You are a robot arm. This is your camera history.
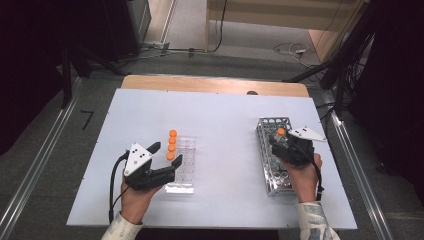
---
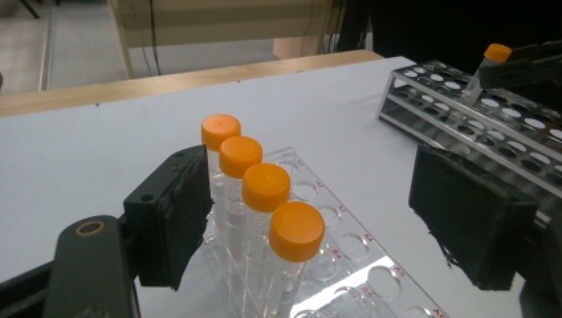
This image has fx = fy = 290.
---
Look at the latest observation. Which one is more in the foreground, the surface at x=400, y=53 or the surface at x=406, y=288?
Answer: It looks like the surface at x=406, y=288 is nearer.
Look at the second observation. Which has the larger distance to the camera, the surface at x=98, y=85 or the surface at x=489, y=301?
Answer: That would be the surface at x=98, y=85.
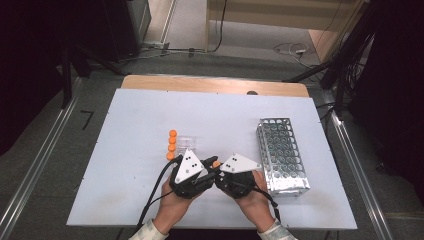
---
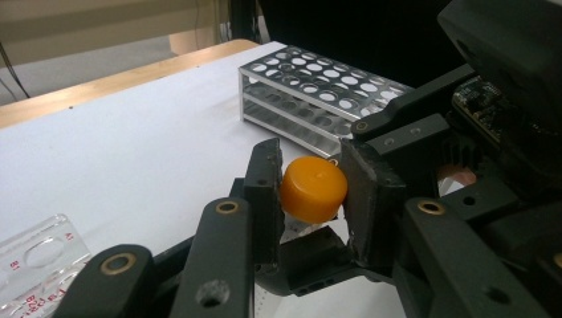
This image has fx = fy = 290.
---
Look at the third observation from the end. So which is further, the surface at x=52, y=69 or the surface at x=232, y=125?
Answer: The surface at x=52, y=69 is farther.
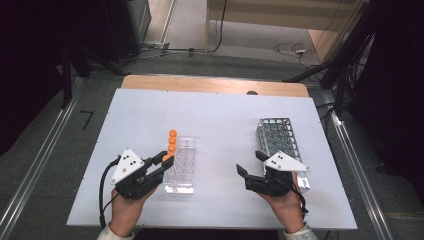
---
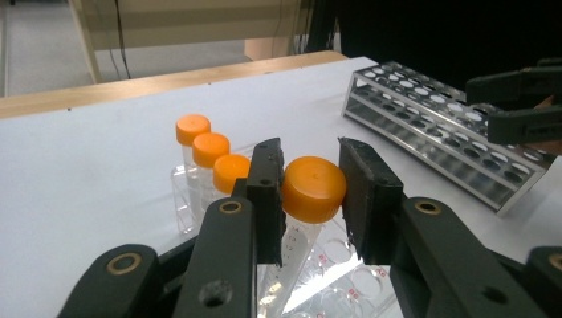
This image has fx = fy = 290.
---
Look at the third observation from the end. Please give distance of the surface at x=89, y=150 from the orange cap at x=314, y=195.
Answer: Looks like 12.3 inches.
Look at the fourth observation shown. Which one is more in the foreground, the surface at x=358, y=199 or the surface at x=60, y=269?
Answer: The surface at x=358, y=199.
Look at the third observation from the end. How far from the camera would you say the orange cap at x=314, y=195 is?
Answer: Roughly 3.5 inches.
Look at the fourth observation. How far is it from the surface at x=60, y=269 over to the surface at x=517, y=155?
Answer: About 7.7 inches.
